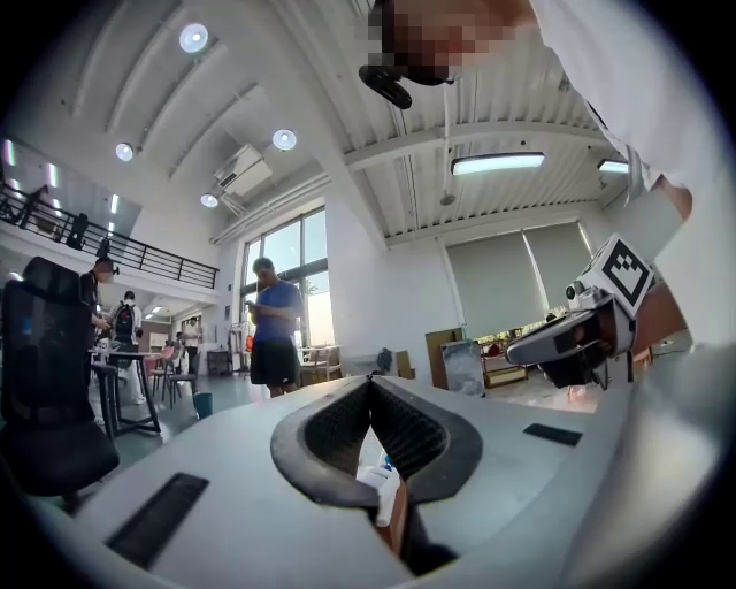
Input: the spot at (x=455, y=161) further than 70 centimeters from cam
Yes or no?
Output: Yes.
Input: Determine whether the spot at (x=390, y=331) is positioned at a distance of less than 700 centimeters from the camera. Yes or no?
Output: Yes.
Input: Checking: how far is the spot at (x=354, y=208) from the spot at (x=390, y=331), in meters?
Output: About 2.131 meters.
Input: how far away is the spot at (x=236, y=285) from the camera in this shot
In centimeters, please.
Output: About 456.8 centimeters.
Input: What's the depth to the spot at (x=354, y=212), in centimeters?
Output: About 217.7 centimeters.
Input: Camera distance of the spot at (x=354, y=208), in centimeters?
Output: About 211.7 centimeters.
